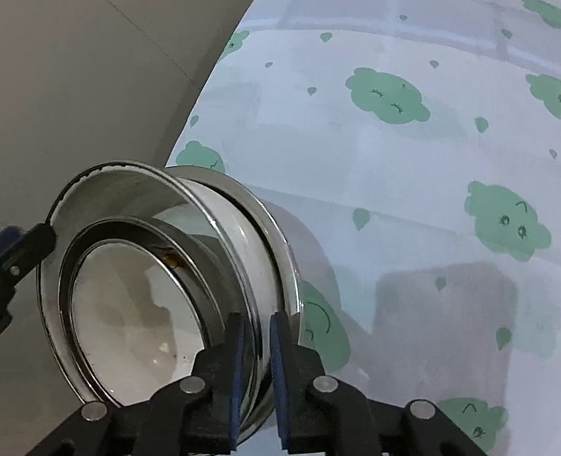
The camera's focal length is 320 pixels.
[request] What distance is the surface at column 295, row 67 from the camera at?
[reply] 9.9 in.
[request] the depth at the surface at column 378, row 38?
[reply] 9.0 in.
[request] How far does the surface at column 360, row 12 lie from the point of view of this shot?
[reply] 9.5 in.
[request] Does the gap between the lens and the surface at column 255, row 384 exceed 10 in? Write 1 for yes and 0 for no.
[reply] 0
